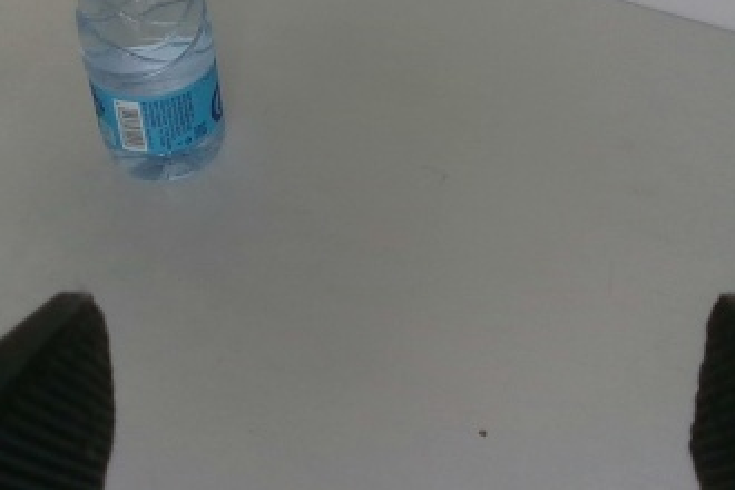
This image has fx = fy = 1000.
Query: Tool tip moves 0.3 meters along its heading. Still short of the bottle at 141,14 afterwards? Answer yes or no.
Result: Yes
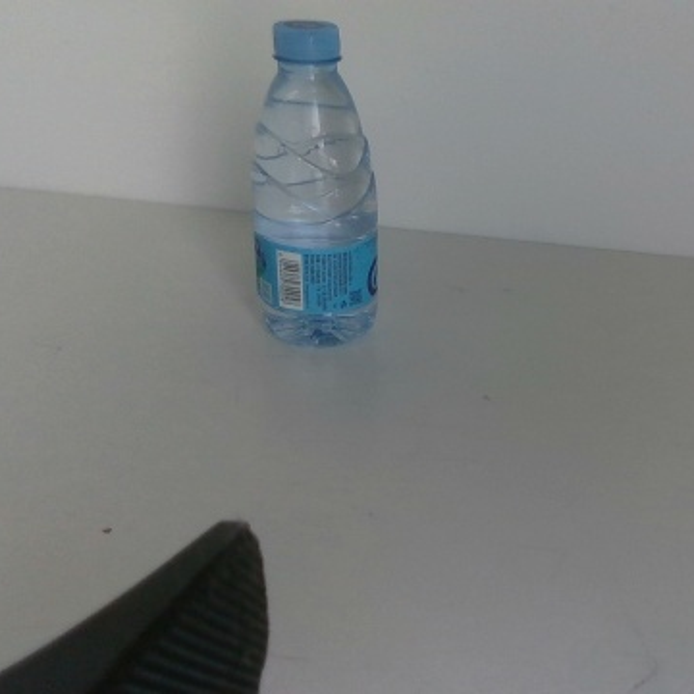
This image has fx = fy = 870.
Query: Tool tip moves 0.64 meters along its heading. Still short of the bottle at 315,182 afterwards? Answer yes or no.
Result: No
